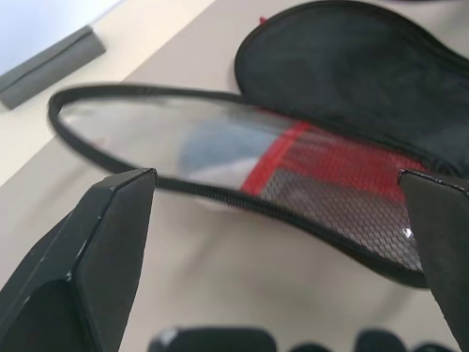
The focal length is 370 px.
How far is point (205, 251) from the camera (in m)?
0.27
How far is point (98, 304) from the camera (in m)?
0.07
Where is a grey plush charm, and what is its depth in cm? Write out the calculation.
Pixel: (30, 77)
Edges: (39, 53), (56, 81)
Apparent size = sqrt((56 - 39)**2 + (81 - 53)**2) = 33 px
True size ~ 5.0 cm
Depth = focal length * true size / apparent size = 370 * 5.0 / 33 = 56.1 cm
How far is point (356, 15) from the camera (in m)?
0.40
